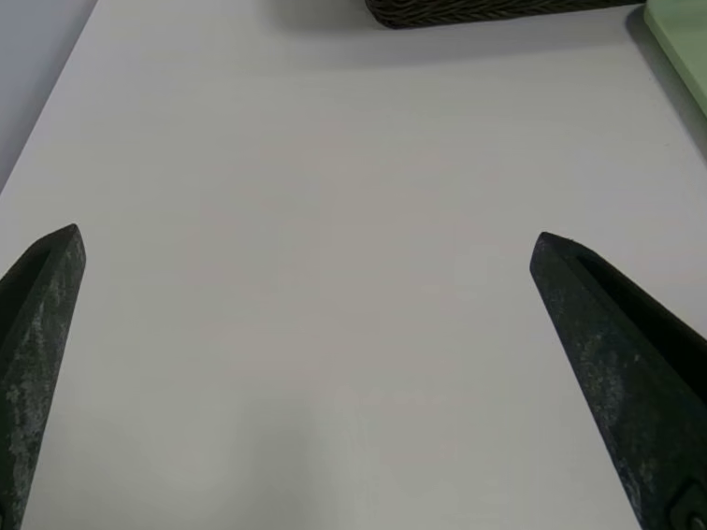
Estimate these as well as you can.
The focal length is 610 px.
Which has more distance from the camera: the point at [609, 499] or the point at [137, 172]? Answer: point at [137, 172]
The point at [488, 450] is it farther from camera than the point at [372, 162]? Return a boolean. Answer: false
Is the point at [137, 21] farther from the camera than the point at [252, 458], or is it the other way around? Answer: point at [137, 21]
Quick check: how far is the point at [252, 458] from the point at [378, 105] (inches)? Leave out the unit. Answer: 9.6
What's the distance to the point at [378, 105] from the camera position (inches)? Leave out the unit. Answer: 15.6
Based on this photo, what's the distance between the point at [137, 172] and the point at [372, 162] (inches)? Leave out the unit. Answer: 5.7
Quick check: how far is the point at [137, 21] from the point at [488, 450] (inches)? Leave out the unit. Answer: 17.1
